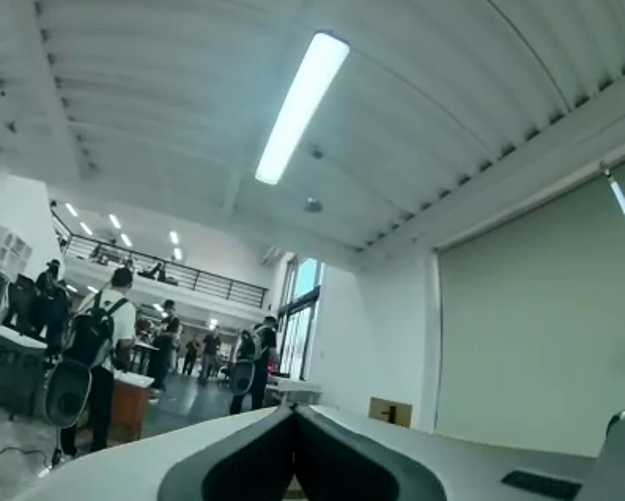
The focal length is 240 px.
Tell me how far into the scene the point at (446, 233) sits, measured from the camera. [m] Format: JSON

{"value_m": 2.16}

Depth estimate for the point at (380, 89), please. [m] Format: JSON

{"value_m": 1.44}

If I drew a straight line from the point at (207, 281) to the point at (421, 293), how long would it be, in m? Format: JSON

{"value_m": 3.70}

